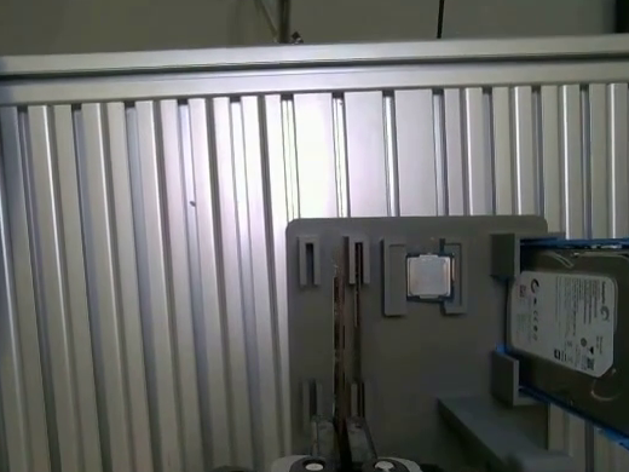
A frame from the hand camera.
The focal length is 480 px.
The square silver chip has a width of 3.4 cm.
